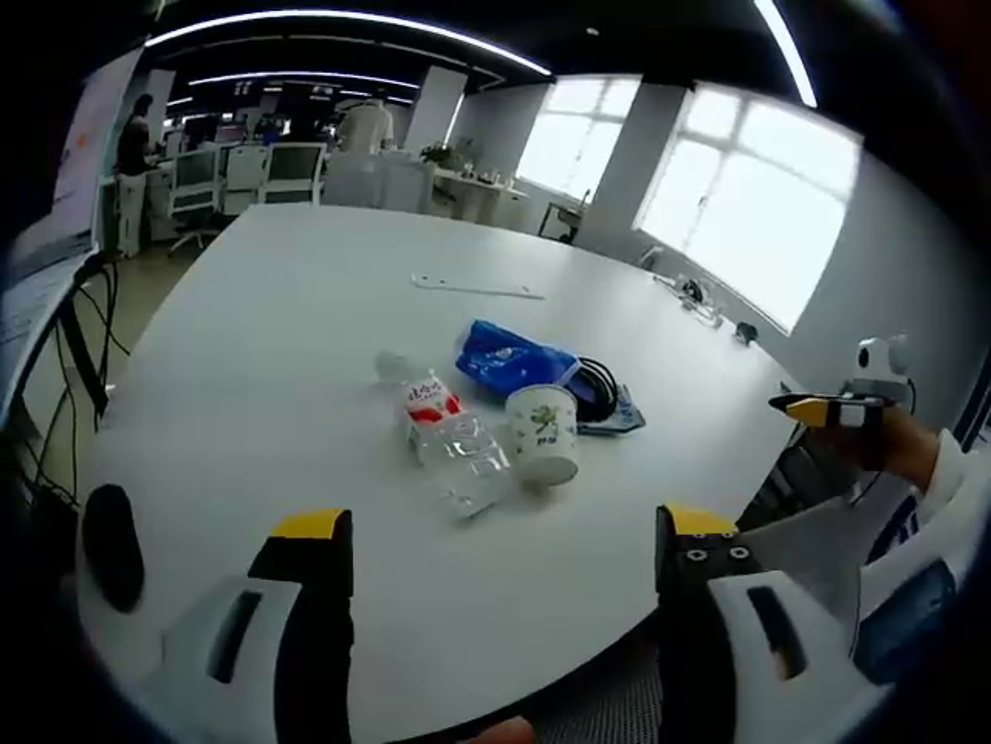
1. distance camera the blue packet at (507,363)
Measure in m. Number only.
0.371
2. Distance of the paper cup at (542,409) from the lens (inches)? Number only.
11.8
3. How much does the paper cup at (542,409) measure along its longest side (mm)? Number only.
95
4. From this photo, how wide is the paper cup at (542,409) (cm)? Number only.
5.8
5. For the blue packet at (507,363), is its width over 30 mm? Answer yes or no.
Yes
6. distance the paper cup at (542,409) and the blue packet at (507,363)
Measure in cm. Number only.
9.1
